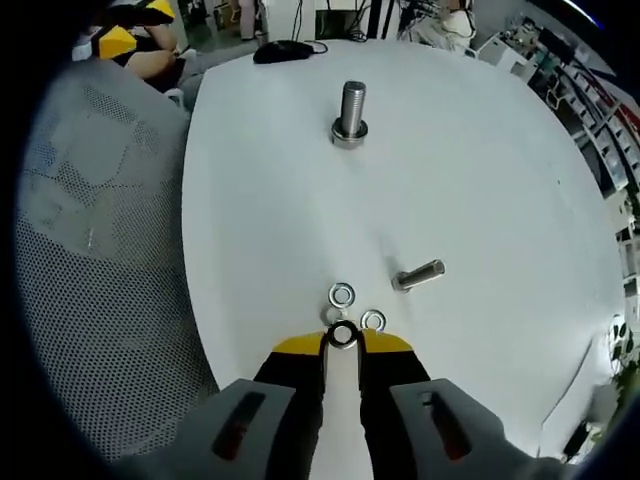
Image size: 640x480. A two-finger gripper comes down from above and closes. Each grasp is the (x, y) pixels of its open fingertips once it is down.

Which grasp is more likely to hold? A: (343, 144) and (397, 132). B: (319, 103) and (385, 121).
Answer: B

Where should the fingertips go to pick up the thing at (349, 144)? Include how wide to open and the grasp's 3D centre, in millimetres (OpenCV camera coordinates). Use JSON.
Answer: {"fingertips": [[333, 112], [369, 111]], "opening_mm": 34, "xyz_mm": [17, -114, 168]}

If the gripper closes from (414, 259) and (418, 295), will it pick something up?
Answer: Yes

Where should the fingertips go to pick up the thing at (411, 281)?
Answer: [[377, 274], [450, 276]]

